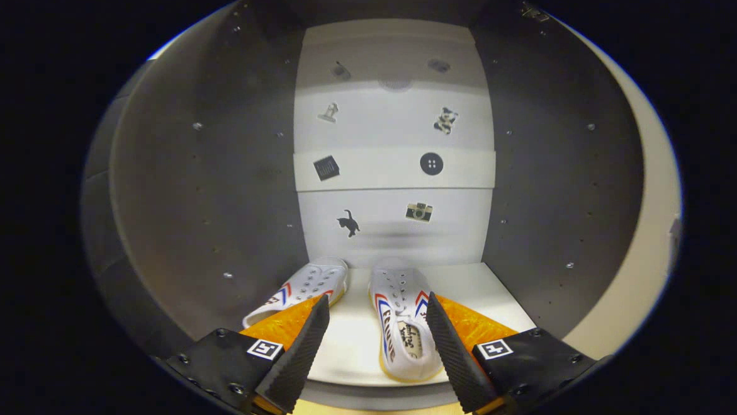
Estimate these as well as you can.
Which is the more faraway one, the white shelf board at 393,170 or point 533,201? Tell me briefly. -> The white shelf board at 393,170, by depth.
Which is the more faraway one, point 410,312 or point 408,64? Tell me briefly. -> Point 408,64, by depth.
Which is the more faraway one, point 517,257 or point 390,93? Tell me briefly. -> Point 390,93, by depth.
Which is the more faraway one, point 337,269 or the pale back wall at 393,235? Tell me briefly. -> The pale back wall at 393,235, by depth.
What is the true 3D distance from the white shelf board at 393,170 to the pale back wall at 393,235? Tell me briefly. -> ~12.8 cm
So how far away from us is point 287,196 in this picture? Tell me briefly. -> Point 287,196 sits about 31.5 cm away.
